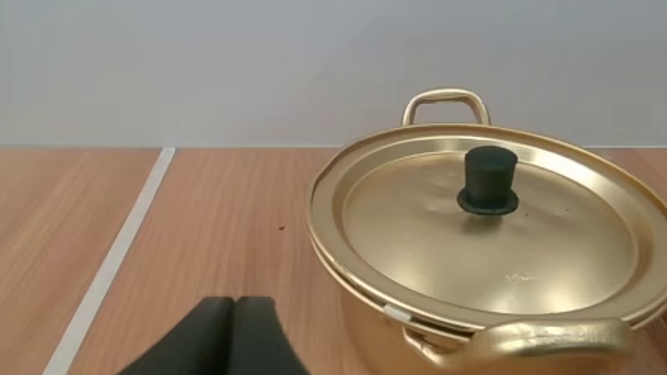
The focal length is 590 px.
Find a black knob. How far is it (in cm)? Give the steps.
Pixel: (488, 181)
Edge pixels: (487, 146), (487, 214)
Size in pixels = 214 - 146 = 68 px
Actual size ≈ 3.1 cm
Distance = focal length × actual size / size in pixels = 590 × 3.1 / 68 = 26.9 cm
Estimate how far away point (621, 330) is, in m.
0.202
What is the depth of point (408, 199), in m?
0.286
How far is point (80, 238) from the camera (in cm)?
39.0
